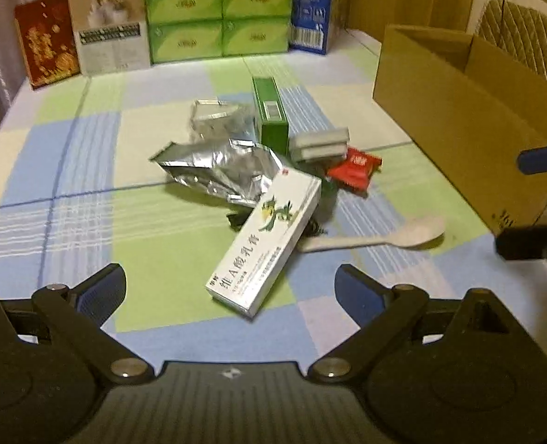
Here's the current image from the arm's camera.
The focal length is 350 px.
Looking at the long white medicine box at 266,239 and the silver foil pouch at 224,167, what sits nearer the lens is the long white medicine box.
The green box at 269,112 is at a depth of 36cm.
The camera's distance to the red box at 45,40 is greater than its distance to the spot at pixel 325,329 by 16cm.
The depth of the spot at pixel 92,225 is 31cm.
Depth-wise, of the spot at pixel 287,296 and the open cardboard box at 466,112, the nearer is the spot at pixel 287,296.
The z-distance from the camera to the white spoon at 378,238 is 32cm.
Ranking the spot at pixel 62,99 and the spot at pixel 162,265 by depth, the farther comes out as the spot at pixel 62,99.
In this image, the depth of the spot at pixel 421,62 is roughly 38cm.
